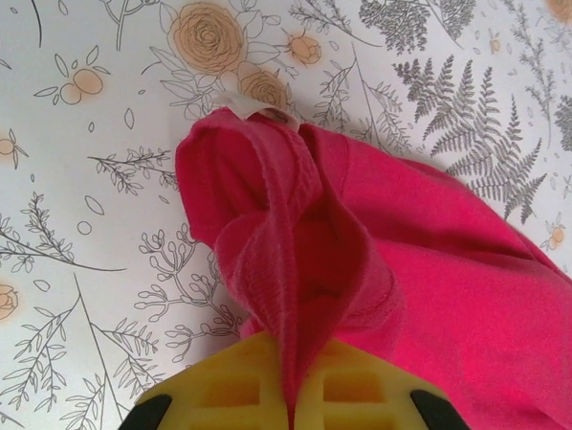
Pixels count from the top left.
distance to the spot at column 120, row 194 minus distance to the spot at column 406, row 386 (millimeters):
112
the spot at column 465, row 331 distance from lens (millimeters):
219
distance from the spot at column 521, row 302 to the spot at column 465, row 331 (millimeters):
44
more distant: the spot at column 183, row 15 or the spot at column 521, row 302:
spot at column 521, row 302
